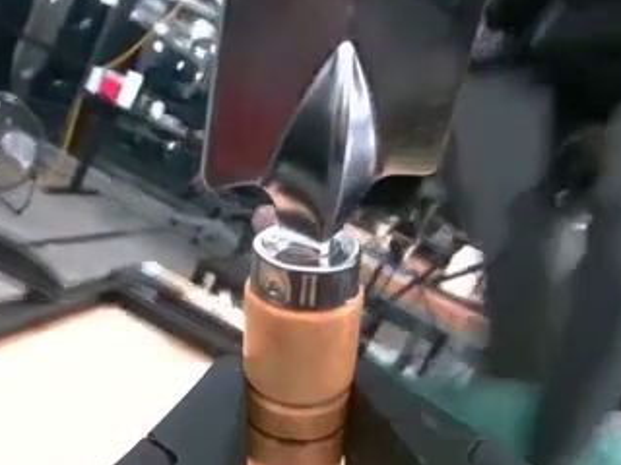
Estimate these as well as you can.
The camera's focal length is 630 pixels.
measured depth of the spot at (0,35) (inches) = 173
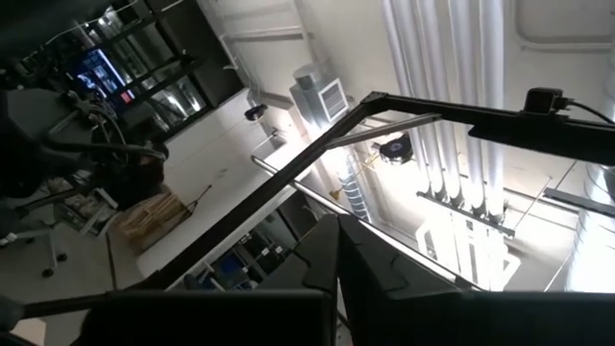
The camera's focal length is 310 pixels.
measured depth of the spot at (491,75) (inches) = 58
